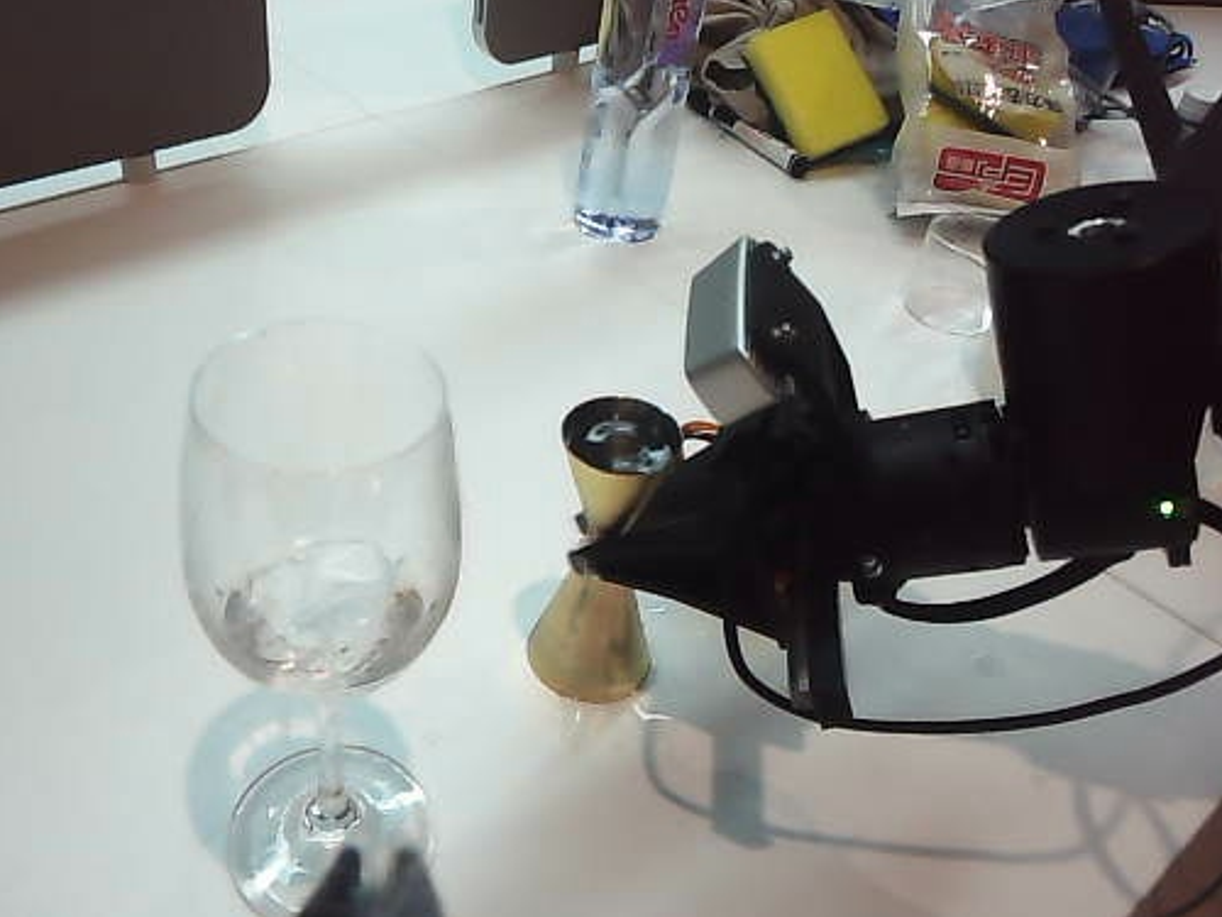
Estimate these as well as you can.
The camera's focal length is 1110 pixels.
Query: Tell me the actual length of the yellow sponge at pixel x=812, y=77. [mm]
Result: 102 mm
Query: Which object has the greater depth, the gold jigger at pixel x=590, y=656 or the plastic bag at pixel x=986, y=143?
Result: the plastic bag
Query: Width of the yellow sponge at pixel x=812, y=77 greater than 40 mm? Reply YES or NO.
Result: YES
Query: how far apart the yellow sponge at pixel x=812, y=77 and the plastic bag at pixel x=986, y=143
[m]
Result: 0.149 m
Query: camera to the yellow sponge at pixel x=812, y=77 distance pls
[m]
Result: 0.845 m
